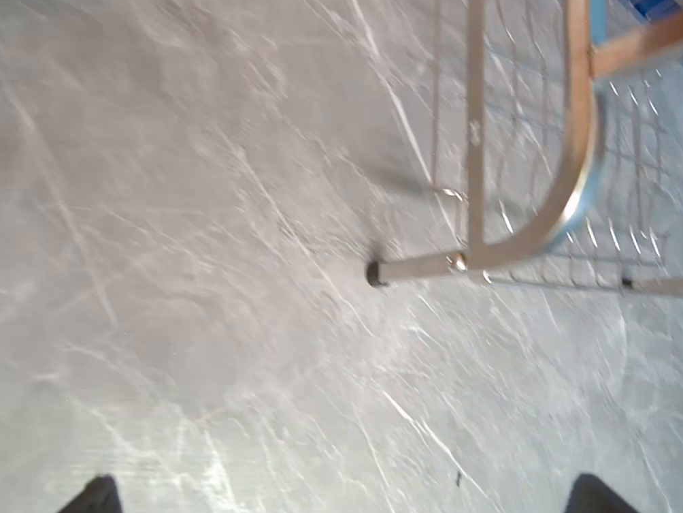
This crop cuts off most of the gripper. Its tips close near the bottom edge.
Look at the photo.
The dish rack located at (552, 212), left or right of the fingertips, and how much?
Laterally, the dish rack lies away from the gripper tips by 0.085 m right.
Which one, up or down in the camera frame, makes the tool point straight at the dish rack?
For pointing at the dish rack, the required shift in the wrist image is up.
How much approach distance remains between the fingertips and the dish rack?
The approach-axis offset between the TCP and the dish rack is 0.109 m.
